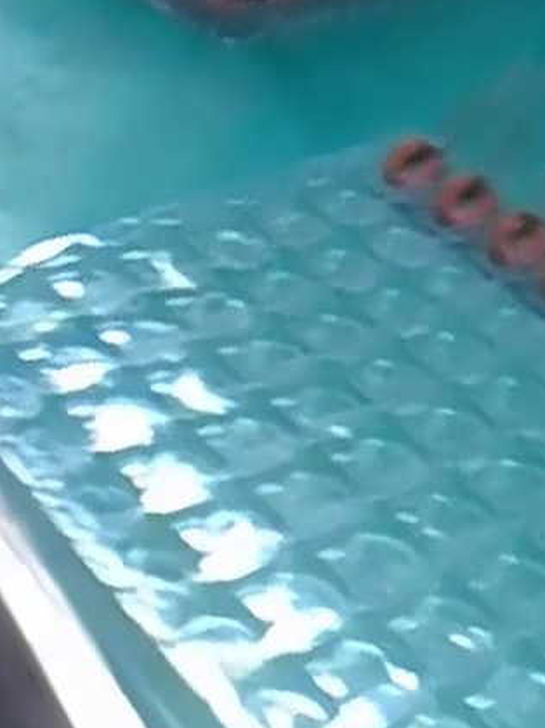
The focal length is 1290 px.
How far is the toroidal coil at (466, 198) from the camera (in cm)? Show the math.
Edge pixels: (434, 203), (497, 203)
Actual size: about 2.9 cm
Size in the image = 497 - 434 = 63 px
Distance = focal length * actual size / size in the image = 1290 * 2.9 / 63 = 59.4 cm
